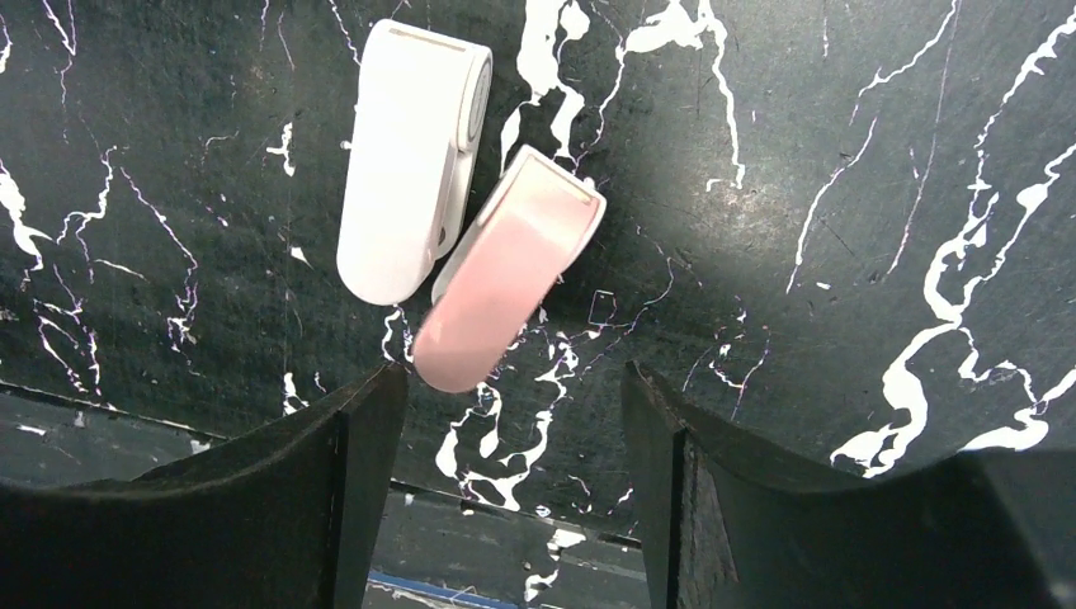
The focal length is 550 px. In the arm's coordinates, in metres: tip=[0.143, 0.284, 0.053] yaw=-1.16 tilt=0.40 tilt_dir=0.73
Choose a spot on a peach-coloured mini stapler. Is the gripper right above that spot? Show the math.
Peach-coloured mini stapler: pixel (528, 235)
Going straight down, the gripper lands at: (529, 305)
Offset right in the image ≈ 0.005 m
Offset up in the image ≈ 0.038 m
Image right, in the arm's axes = (cos(yaw), sin(yaw)) = (cos(-1.16), sin(-1.16)) = (0.399, -0.917)
Image up, in the arm's axes = (-sin(yaw), cos(yaw)) = (0.917, 0.399)
Move = offset right × image right + offset up × image up = 0.005 × (0.399, -0.917) + 0.038 × (0.917, 0.399) = (0.037, 0.011) m
Goal = tip + move = (0.143, 0.284) + (0.037, 0.011) = (0.180, 0.295) m
Length of the move = √(0.037² + 0.011²) = 0.039 m
Lined up (within 0.02 m)? 0.039 ≥ 0.02, so no
